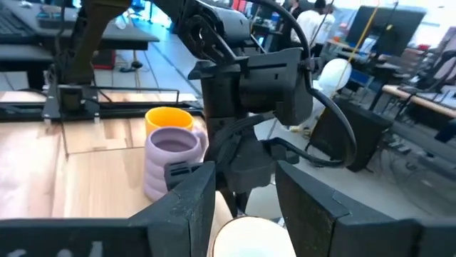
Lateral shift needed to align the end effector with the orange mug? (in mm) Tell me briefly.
About 134 mm left.
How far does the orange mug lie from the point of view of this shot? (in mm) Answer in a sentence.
That's 459 mm.
